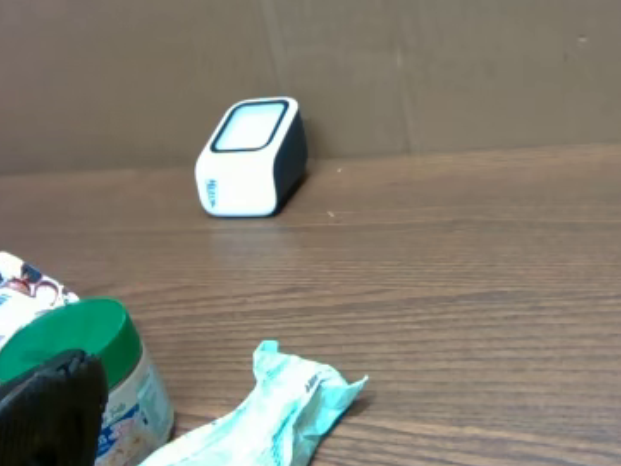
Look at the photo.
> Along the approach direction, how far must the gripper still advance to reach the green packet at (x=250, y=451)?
Approximately 4.8 in.
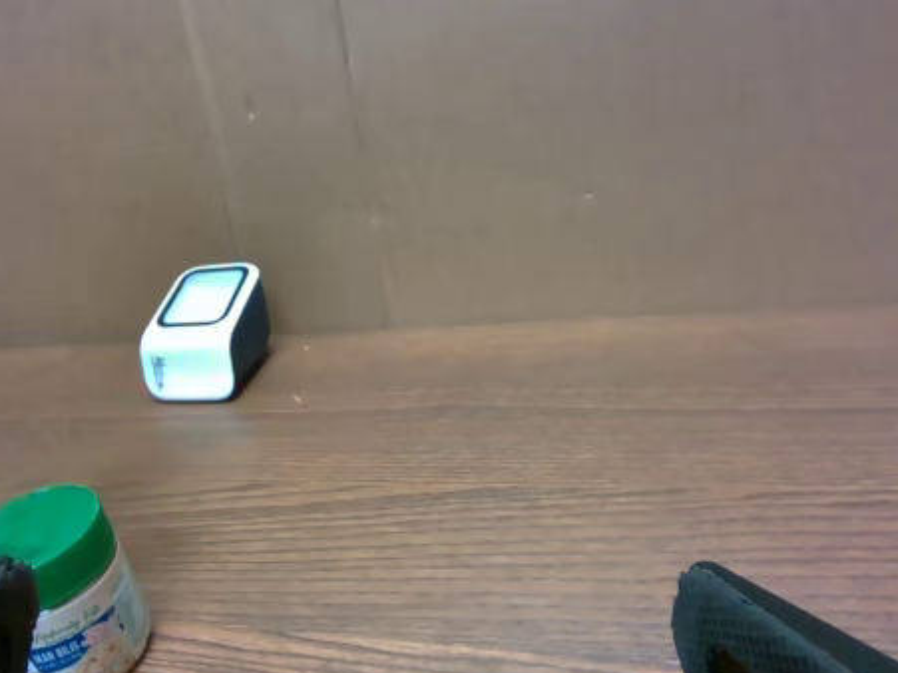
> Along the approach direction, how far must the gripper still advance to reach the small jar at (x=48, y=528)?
Approximately 6.4 in.
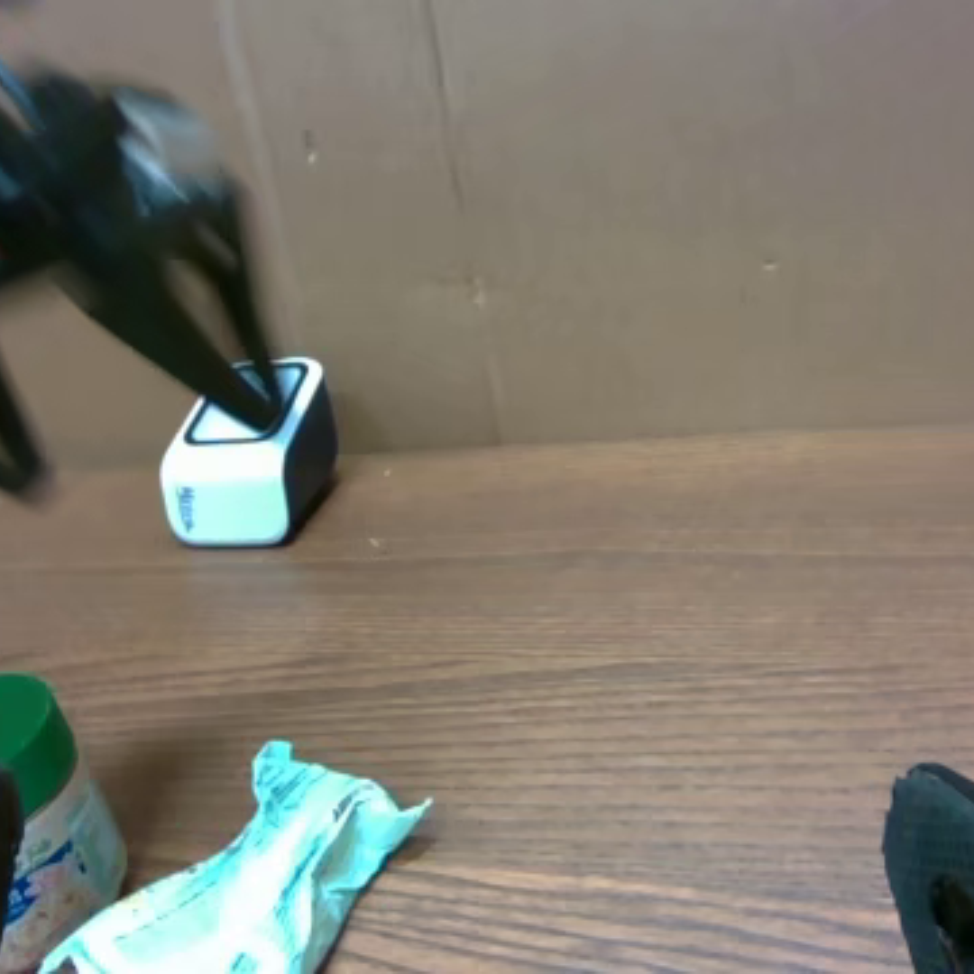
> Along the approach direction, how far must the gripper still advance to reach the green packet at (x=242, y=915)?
Approximately 4.8 in.
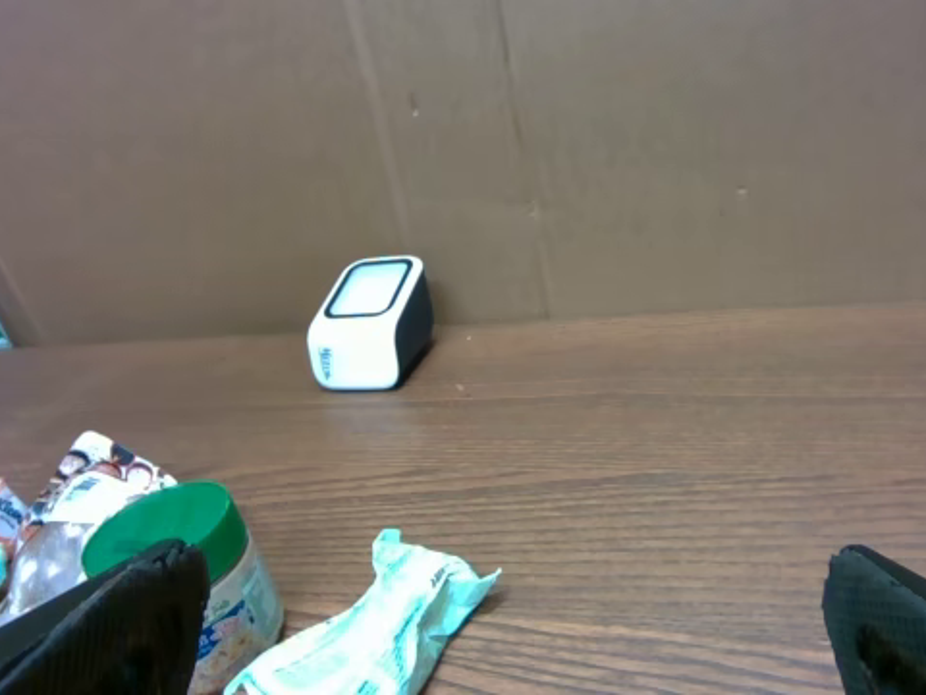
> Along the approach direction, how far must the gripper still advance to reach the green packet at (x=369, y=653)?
Approximately 4.8 in.
